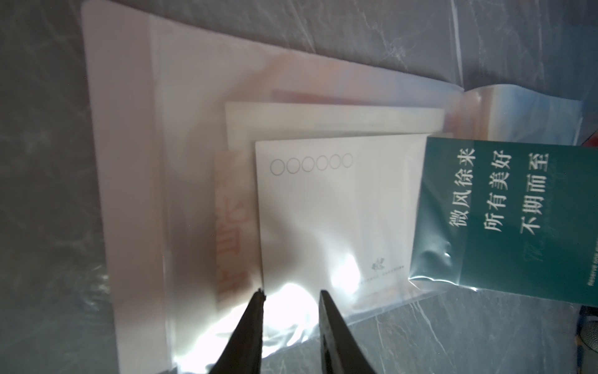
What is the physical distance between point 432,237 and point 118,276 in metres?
0.18

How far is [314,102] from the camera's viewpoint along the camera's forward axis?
11.0cm

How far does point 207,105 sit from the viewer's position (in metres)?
0.09

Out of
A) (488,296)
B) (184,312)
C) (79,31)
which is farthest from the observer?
(488,296)

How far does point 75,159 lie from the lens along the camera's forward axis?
7.7 cm

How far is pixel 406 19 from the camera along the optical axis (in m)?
0.13

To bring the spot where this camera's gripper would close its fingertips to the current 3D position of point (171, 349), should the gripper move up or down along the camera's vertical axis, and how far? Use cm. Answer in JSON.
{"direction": "down", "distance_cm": 2.3}

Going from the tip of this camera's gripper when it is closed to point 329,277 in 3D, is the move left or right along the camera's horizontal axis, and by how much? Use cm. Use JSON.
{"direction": "right", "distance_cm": 2.2}

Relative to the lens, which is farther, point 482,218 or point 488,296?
point 488,296

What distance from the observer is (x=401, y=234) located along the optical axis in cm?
13.9

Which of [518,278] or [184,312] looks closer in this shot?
[184,312]

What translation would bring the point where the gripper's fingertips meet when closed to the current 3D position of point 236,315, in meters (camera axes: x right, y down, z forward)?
(-0.029, 0.013, 0.013)

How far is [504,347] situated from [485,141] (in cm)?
27.6

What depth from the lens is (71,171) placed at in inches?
3.03

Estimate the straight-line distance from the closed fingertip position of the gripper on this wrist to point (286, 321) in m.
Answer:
0.03

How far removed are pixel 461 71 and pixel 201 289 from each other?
218 millimetres

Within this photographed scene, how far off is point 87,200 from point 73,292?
3.4 centimetres

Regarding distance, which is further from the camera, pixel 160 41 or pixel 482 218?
pixel 482 218

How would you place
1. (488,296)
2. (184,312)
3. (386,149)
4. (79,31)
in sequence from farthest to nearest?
(488,296) → (386,149) → (184,312) → (79,31)

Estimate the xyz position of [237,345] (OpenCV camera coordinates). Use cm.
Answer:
(-1.7, 4.7, 6.5)

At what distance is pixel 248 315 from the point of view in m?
0.08

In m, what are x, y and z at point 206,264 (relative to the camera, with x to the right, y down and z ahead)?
(-0.041, 0.036, 0.100)

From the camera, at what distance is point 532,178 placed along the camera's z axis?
4.82 inches

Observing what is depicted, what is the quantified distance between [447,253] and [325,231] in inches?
3.60

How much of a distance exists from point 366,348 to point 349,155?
13.4cm

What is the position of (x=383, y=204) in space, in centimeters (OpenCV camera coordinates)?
(5.6, 1.2, 12.8)

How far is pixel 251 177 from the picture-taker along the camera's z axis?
4.01 inches
